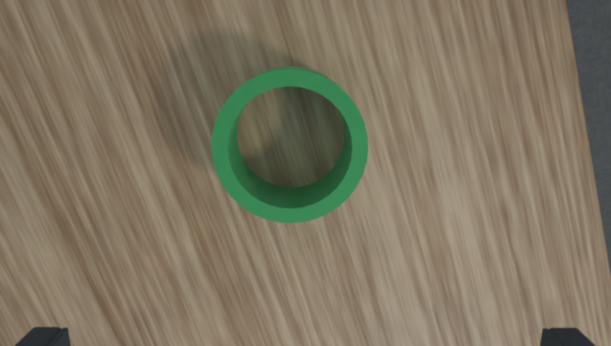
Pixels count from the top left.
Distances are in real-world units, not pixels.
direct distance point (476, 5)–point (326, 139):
134 mm.
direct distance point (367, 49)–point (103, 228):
230 mm.
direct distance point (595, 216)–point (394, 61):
192 mm.
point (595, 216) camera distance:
364 mm.
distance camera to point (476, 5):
325 mm.
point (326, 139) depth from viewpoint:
346 mm.
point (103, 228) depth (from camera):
359 mm.
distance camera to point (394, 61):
333 mm.
